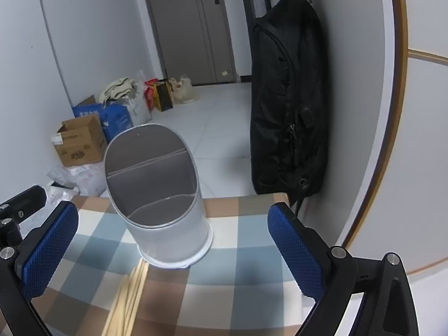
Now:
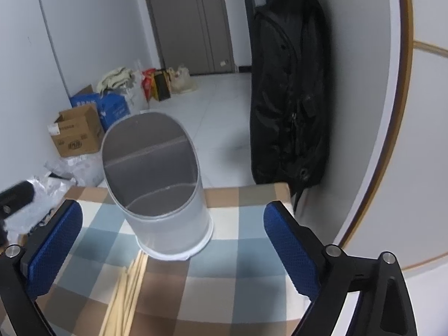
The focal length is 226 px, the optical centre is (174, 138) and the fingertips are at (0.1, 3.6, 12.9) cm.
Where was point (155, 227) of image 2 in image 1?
[155, 236]
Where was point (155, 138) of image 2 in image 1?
[157, 150]
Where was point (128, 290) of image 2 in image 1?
[129, 297]
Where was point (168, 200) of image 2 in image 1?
[169, 210]
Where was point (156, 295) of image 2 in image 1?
[157, 301]
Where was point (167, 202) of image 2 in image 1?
[168, 212]
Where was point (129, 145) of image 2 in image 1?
[132, 157]
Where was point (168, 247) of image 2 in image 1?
[168, 256]
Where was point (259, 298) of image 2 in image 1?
[258, 305]
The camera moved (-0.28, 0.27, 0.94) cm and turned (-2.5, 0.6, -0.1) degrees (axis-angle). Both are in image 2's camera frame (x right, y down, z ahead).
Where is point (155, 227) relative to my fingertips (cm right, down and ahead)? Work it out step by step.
Same point in image 1: (155, 236)
Lens distortion: small
Without the rotation = (155, 236) rotated by (2.5, -0.6, 0.1) degrees = (153, 225)
Parallax in x = 153 − 155 = -2 px, too small to triangulate
Estimated depth ≈ 23.2 cm
Right of the camera ≈ -2.1 cm
Down from the camera ≈ 9.7 cm
Offset = (right, down, depth) − fingertips = (-2.1, 9.7, 23.2) − (0.1, 3.6, 12.9) = (-2.2, 6.1, 10.3) cm
Would closing now pinch that exact spot? no
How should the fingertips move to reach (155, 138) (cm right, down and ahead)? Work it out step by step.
Same point in image 1: (157, 150)
Lens distortion: small
Without the rotation = (157, 150) rotated by (2.5, -0.6, 0.1) degrees = (155, 140)
Parallax in y = 140 − 138 = 2 px, too small to triangulate
Estimated depth ≈ 29.2 cm
Right of the camera = (x − centre x) × depth ÷ focal length = (155 − 174) × 29.2 ÷ 226 = -2.5 cm
Down from the camera = (y − centre y) × depth ÷ focal length = (138 − 138) × 29.2 ÷ 226 = 0.0 cm
Offset = (right, down, depth) − fingertips = (-2.5, 0.0, 29.2) − (0.1, 3.6, 12.9) = (-2.6, -3.6, 16.3) cm
Would closing now pinch that exact spot? no
